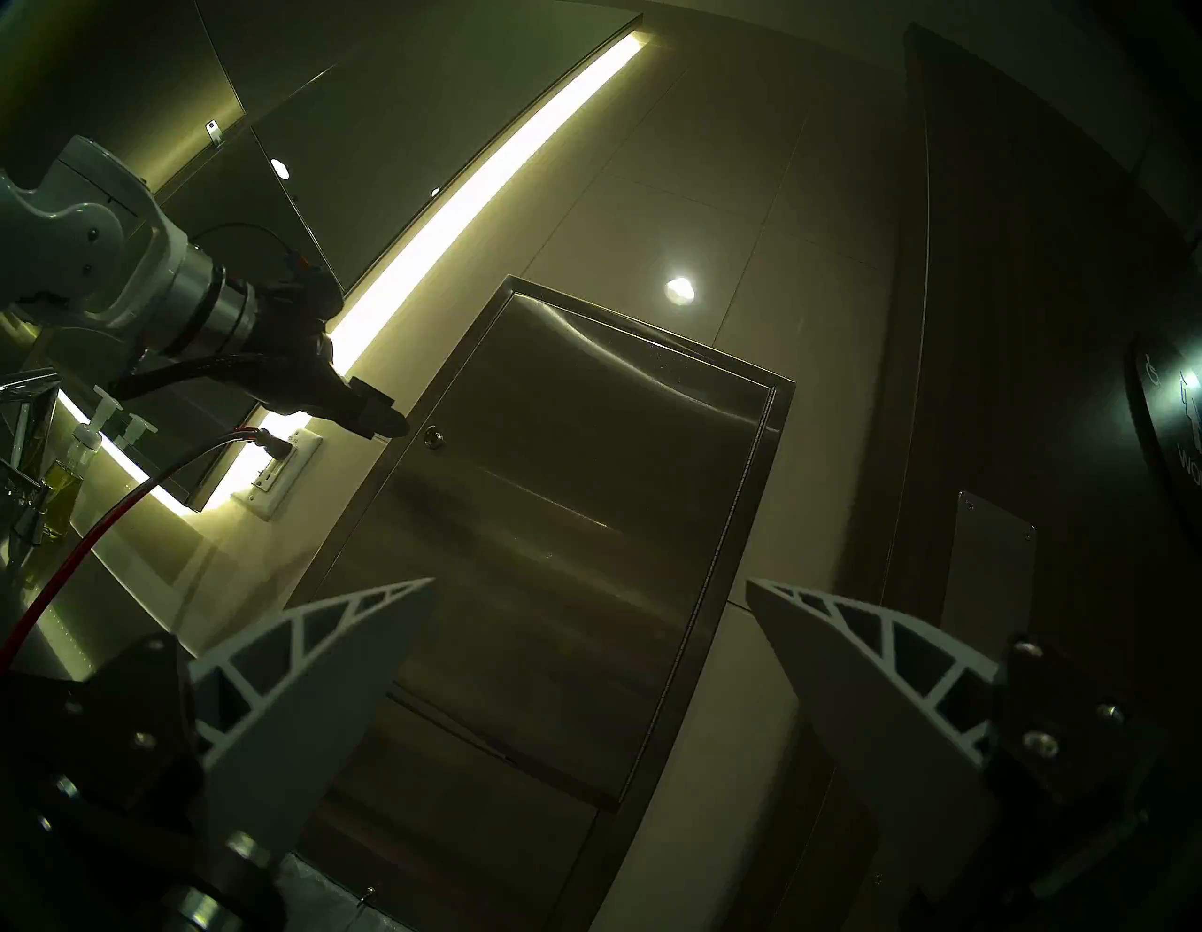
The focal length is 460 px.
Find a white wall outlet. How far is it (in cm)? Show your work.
Position in the image: (277, 477)
Opposite edges: (249, 509), (305, 429)
Apparent span = √((305 − 249)² + (509 − 429)²) = 98 px
Actual span ≈ 12.0 cm
Distance = focal length × actual span / apparent span = 460 × 12.0 / 98 = 56.3 cm
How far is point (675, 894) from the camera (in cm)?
37.6
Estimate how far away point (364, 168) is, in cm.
70.8
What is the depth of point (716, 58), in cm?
97.8
